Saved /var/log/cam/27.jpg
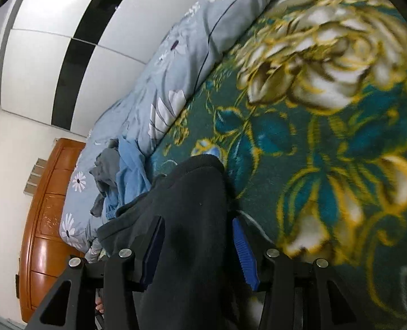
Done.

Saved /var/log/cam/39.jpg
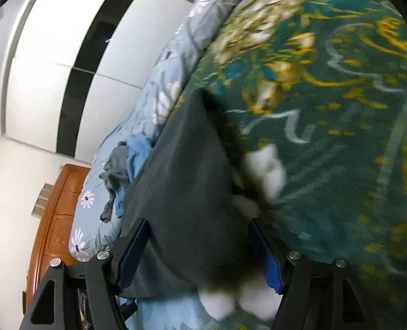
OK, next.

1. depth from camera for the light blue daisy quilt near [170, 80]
38 centimeters
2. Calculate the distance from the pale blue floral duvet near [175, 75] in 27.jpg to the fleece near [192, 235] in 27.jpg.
27 centimeters
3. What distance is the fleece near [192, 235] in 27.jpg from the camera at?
12 centimeters
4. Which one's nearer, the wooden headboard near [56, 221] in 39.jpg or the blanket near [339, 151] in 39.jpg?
the blanket
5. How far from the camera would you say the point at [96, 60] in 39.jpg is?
117 centimeters
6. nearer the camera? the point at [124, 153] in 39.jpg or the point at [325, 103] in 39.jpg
the point at [325, 103] in 39.jpg
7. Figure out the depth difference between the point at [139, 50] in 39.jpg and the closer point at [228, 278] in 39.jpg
113 centimeters
